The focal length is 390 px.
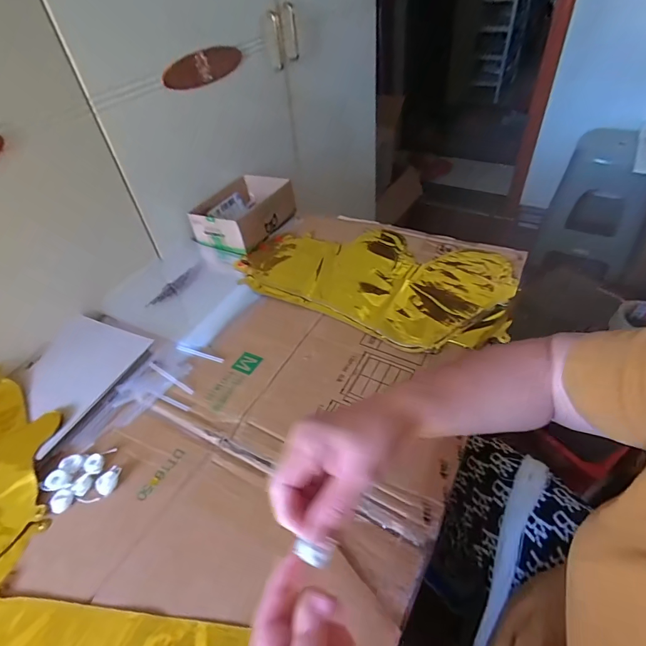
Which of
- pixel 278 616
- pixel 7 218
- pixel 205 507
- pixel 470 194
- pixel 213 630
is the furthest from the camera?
pixel 470 194

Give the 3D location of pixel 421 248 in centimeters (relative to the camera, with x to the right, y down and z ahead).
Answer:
(18.4, -13.9, 72.9)

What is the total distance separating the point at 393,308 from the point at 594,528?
0.371m

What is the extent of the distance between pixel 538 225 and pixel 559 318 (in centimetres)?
183.3

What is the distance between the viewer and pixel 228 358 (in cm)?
55.0

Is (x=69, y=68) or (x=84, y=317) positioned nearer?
(x=69, y=68)

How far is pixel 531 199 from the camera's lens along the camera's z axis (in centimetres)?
242.9

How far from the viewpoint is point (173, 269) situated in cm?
78.0

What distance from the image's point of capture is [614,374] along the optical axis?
1.072 feet

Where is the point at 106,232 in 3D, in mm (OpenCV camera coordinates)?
(-375, -156, 676)

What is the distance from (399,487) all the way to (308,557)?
17.7 centimetres

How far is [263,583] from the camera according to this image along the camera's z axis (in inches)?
13.96

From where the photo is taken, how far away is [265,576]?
0.358 meters

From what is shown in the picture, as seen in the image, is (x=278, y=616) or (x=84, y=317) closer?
(x=278, y=616)

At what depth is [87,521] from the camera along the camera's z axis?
407 millimetres

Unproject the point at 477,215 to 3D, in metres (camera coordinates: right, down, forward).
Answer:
(1.046, -0.725, 2.640)

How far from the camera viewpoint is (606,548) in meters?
0.250

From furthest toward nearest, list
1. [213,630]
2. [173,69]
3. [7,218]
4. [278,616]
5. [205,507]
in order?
[173,69] > [7,218] > [205,507] > [213,630] > [278,616]

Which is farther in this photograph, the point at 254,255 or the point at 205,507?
the point at 254,255

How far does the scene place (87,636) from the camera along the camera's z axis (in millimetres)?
334

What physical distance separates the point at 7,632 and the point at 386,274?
1.992 ft

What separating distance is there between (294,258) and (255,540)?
46.9 centimetres

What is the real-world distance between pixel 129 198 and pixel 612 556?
0.757 meters
